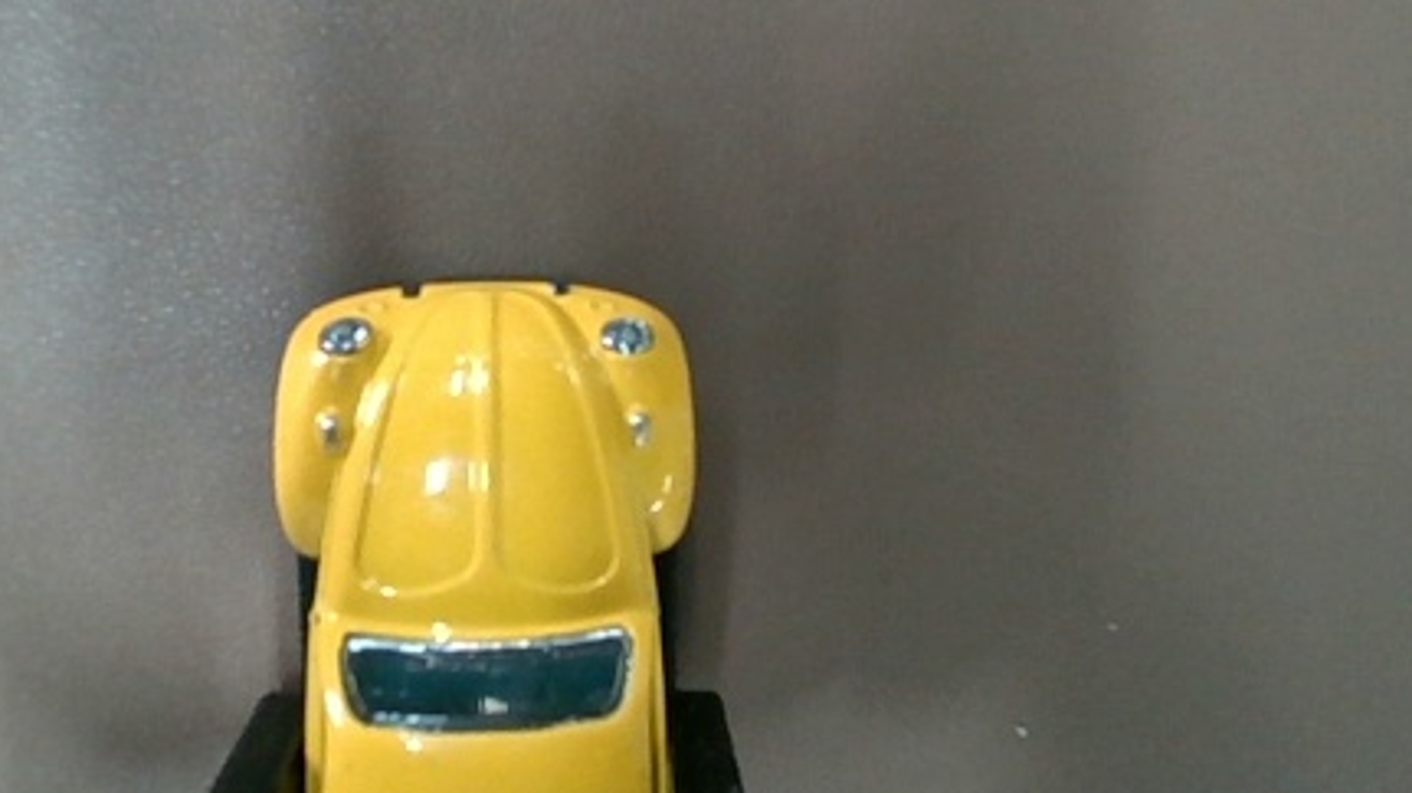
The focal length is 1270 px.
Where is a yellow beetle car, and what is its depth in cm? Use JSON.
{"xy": [479, 437], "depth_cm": 13.3}
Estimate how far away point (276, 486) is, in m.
0.143
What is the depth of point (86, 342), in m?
0.153
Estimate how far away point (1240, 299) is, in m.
0.168
